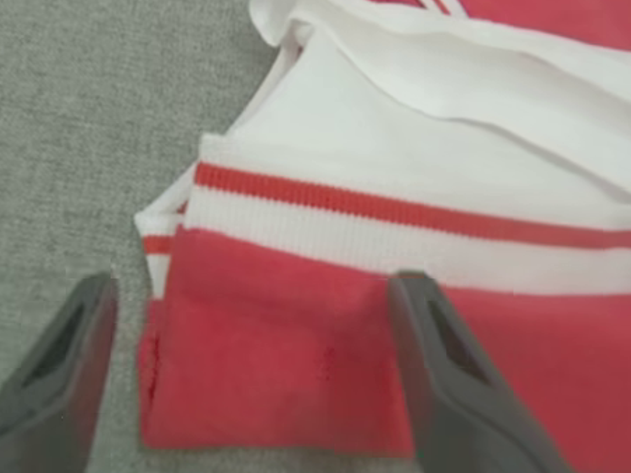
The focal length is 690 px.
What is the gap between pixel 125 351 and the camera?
11.4 cm

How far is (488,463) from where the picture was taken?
75 millimetres

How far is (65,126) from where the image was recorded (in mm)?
138

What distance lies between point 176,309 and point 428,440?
4.7 centimetres

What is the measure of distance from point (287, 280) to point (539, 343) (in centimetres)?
4.8

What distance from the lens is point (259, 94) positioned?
0.152 m

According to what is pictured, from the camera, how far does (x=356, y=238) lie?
11.9cm

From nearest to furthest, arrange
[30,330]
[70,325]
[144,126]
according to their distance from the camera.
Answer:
[70,325], [30,330], [144,126]

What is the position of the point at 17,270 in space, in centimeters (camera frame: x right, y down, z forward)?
(-5.3, 0.6, 11.6)

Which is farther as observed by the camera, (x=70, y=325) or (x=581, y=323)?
(x=581, y=323)

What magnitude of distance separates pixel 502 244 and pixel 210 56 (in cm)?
8.4

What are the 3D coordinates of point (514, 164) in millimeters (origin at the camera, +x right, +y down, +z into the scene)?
(43, -15, 153)

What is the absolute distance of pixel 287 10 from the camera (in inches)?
6.55

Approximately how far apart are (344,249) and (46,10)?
3.83 inches

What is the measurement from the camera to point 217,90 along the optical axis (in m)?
0.158

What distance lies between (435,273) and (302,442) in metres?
0.038

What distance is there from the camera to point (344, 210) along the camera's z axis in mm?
119

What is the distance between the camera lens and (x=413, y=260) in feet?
0.398

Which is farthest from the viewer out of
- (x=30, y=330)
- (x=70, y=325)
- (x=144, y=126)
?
(x=144, y=126)

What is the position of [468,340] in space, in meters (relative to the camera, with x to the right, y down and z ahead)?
(0.020, 0.014, 0.092)

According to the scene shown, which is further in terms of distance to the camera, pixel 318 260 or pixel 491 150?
pixel 491 150

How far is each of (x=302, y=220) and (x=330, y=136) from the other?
32 millimetres

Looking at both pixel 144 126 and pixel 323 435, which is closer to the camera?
pixel 323 435
